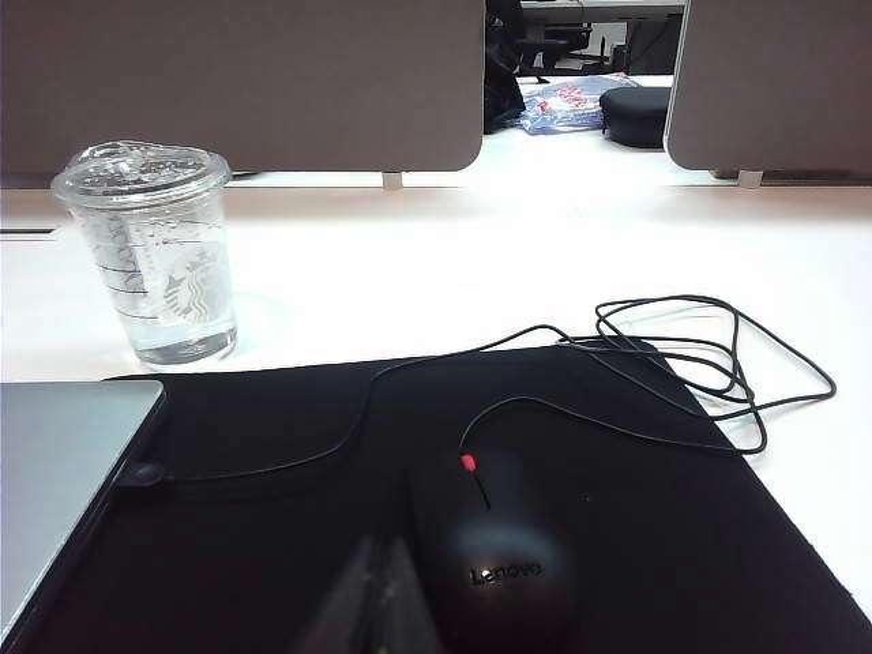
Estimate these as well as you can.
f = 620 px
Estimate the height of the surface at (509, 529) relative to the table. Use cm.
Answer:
3.1
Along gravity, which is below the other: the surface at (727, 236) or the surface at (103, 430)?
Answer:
surface at (727, 236)
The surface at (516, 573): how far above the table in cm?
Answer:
2.9
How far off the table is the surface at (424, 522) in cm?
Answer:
2.4
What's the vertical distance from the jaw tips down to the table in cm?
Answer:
14.9
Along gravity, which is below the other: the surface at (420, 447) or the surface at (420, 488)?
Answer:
surface at (420, 447)
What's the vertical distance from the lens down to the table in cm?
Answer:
22.9
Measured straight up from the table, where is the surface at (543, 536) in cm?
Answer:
2.9
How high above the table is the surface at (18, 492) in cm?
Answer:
2.4
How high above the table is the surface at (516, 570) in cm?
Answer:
3.0
